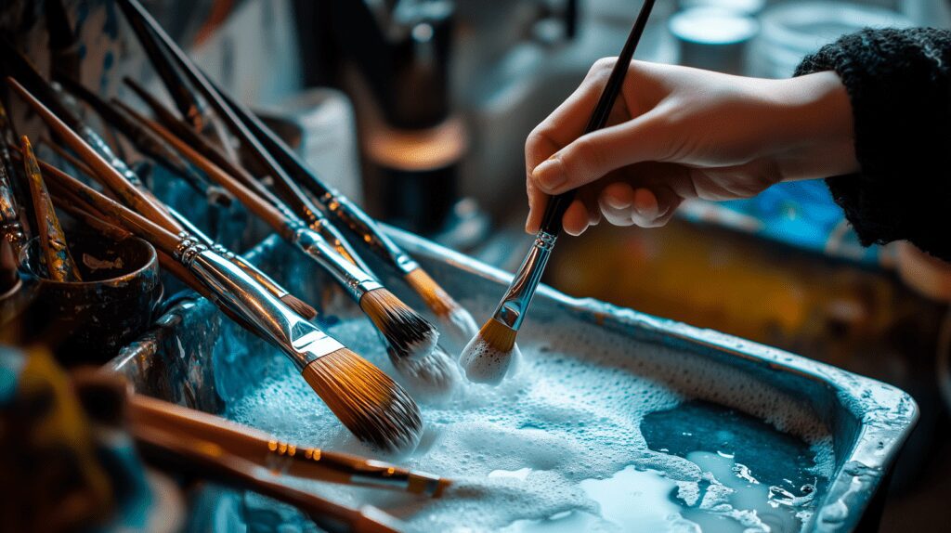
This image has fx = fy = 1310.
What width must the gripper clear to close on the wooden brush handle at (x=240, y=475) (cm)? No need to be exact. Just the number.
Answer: 1
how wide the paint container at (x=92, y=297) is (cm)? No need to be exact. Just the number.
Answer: 7
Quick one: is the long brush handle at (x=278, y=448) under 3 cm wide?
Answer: Yep.
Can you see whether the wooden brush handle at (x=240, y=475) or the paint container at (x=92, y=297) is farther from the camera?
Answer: paint container
